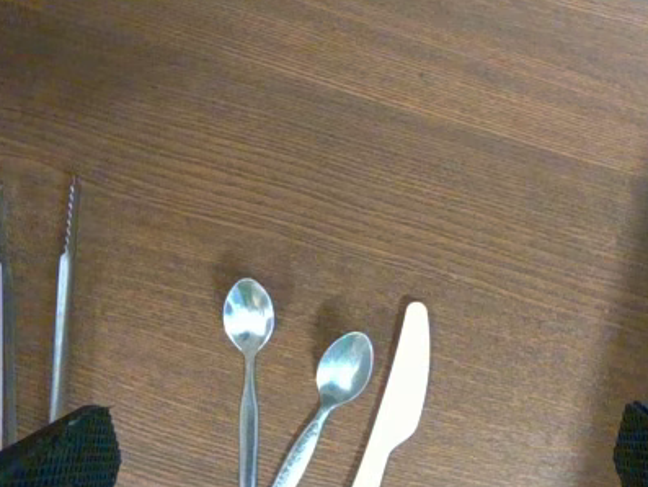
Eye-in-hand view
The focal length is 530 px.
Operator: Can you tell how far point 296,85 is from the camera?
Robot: 35.0 cm or so.
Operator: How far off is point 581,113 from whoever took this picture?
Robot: Its depth is about 34.9 cm.
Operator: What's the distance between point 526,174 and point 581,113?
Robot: Approximately 6.4 cm.
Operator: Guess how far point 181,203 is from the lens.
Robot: Point 181,203 sits about 32.6 cm away.
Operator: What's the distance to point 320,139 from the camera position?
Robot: 33.9 cm.
